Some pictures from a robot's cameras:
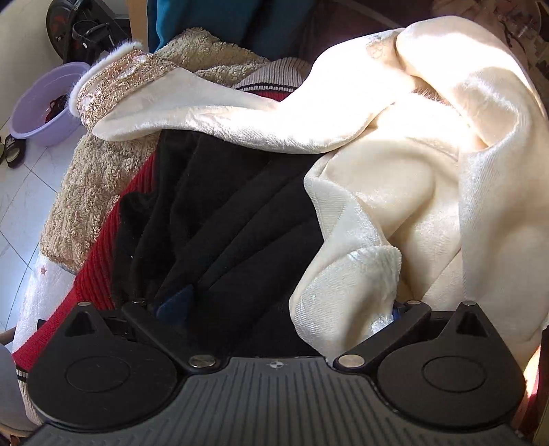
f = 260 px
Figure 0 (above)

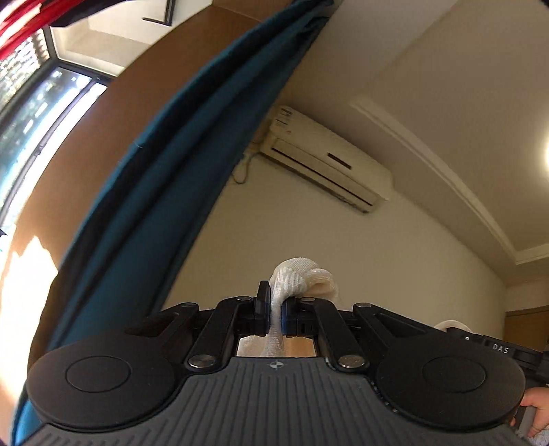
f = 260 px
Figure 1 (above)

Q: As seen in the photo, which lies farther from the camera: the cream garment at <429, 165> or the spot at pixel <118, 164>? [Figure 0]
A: The spot at pixel <118, 164>.
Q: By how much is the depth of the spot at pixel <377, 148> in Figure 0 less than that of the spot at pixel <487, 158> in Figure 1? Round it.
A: 110 cm.
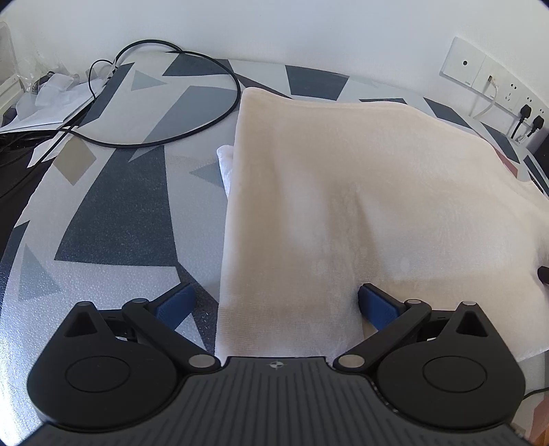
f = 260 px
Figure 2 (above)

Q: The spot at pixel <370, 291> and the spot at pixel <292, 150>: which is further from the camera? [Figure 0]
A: The spot at pixel <292, 150>.
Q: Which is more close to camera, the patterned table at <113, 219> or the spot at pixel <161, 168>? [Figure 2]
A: The patterned table at <113, 219>.
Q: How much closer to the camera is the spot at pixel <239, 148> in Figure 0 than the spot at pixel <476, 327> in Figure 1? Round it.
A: 170 cm.
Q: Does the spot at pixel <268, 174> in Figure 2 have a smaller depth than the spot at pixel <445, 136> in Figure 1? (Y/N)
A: Y.
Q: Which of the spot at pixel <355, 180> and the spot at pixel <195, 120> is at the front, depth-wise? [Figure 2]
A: The spot at pixel <355, 180>.
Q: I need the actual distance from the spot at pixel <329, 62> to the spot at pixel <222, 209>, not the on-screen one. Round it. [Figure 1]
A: 86 cm.
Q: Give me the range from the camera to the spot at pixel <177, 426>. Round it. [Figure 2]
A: 4 cm.
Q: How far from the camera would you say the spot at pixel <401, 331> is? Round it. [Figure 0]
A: 7 cm.
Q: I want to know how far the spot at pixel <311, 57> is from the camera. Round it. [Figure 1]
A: 101 cm.
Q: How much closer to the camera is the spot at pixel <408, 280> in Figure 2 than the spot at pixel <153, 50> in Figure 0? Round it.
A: 10 cm.
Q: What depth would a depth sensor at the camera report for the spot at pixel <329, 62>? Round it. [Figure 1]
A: 102 cm.
